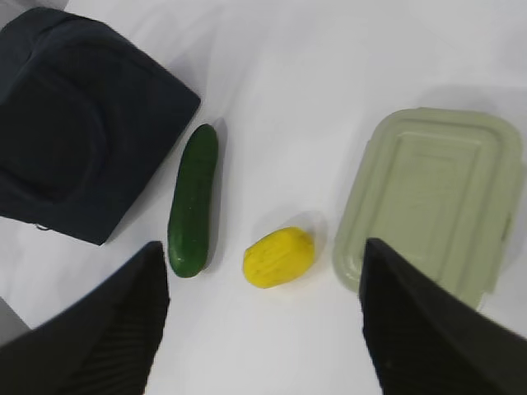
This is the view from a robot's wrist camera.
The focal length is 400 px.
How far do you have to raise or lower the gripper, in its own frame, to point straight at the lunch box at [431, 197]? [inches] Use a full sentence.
For the arm to point straight at the lunch box at [431, 197], its up/down shift in the tool frame is 1.8 in down.
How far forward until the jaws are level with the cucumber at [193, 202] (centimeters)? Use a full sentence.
In the gripper's forward direction, the gap from the tips to the cucumber at [193, 202] measures 28.7 cm.
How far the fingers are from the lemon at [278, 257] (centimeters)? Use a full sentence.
From the fingertips, the distance to the lemon at [278, 257] comes to 22.6 cm.
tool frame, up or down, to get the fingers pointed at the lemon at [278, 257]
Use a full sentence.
For pointing at the lemon at [278, 257], the required vertical shift in the gripper's own frame is down.
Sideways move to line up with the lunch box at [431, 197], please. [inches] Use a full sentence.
The left-right offset of the lunch box at [431, 197] with respect to the end effector is 4.5 in right.
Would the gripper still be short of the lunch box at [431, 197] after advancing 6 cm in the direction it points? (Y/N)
Y
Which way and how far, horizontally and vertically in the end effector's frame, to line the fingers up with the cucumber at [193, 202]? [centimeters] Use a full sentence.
To center the cucumber at [193, 202] on the tool axis, the gripper moves 6.7 cm left and 12.5 cm down.
